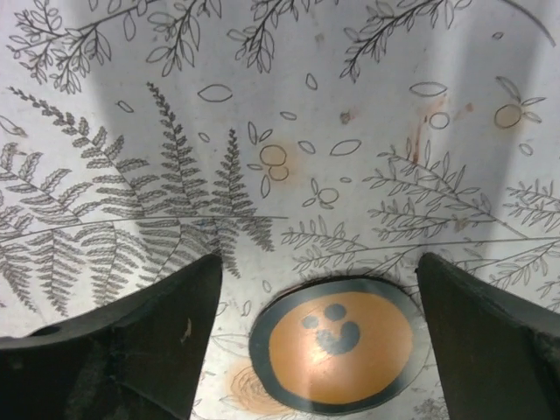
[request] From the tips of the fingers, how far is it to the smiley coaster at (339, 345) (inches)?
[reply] 2.0 in
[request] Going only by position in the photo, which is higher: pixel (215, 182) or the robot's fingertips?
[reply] pixel (215, 182)
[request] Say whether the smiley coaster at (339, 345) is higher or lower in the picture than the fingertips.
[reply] lower
